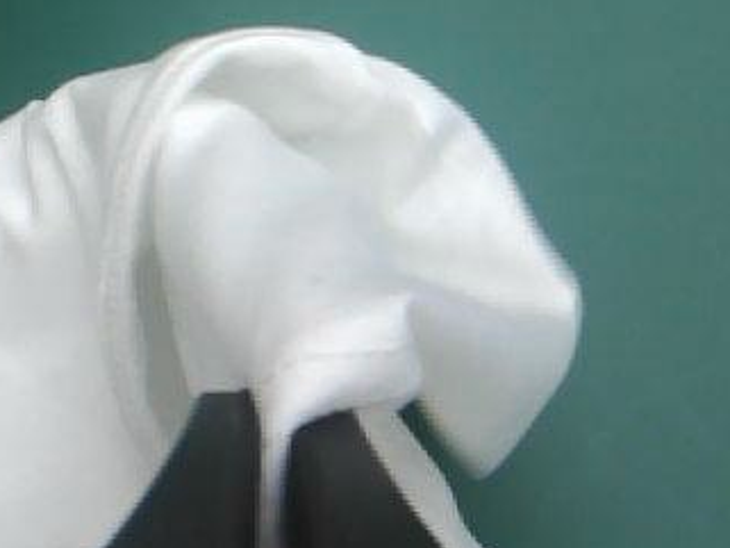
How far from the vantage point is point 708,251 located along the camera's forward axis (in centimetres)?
26.0

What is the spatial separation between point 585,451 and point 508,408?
2.0 centimetres

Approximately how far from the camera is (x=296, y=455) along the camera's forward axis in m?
0.10

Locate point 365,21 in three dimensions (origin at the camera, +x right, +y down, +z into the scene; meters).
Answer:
(0.000, -0.061, 0.268)

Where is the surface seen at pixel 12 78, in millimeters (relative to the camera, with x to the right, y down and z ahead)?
(-86, -47, 265)

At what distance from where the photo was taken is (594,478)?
0.823 feet

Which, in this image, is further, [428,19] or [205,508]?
[428,19]

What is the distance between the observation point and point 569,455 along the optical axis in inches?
9.91

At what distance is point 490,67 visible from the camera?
0.27 meters

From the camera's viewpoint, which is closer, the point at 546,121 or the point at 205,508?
the point at 205,508

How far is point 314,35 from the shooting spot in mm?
267

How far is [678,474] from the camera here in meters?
0.25

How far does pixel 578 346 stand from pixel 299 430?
15.6cm

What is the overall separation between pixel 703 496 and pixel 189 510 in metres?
0.18

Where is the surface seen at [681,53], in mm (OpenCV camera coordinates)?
(73, -52, 268)

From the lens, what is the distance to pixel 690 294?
25.8cm

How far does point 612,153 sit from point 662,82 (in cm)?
2.1

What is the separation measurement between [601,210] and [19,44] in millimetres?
144

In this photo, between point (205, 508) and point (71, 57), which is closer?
point (205, 508)

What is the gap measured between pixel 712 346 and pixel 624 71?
0.214 feet

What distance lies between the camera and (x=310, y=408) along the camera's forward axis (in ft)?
0.37
